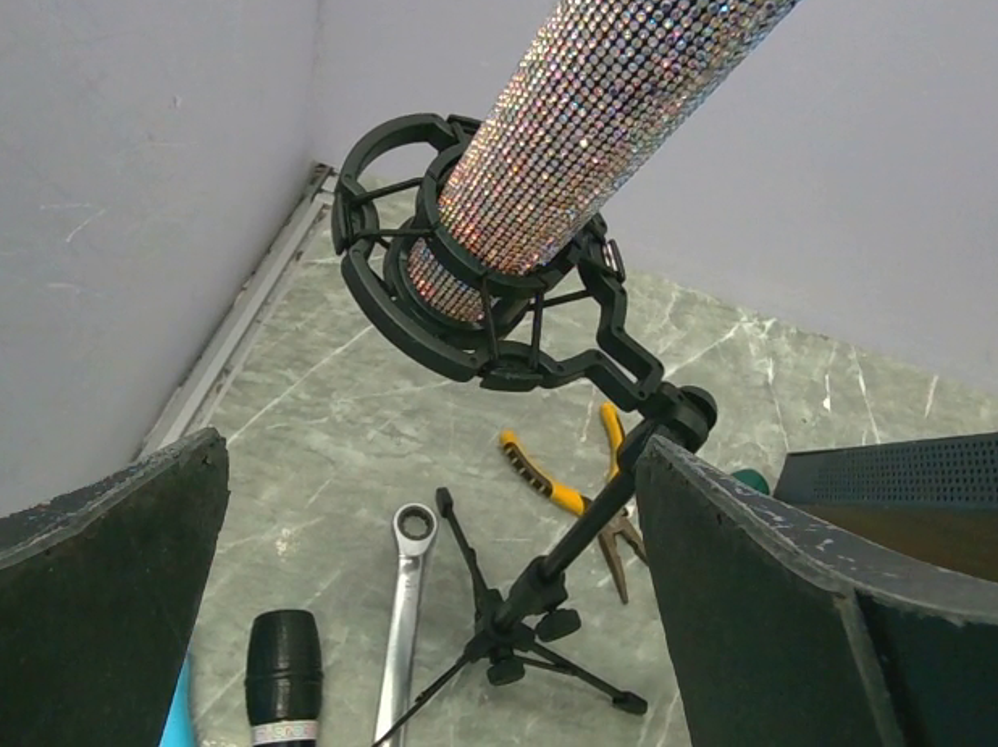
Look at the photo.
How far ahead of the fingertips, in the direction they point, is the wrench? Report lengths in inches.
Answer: To be level with the wrench, the gripper must still advance 5.8 inches.
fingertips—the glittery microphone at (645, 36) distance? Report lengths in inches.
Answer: The glittery microphone at (645, 36) is located 3.6 inches from the end effector's fingertips.
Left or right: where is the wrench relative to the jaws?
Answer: From the hand's current position, the wrench is to the left.
